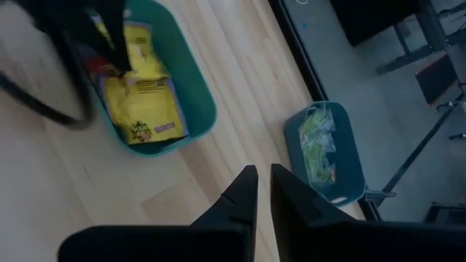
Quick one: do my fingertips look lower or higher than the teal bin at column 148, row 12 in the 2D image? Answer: lower
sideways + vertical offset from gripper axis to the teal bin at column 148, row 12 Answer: left by 0.105 m, then up by 0.088 m
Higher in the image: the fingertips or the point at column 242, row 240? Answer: the fingertips
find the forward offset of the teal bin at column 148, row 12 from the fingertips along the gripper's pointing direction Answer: 0.188 m
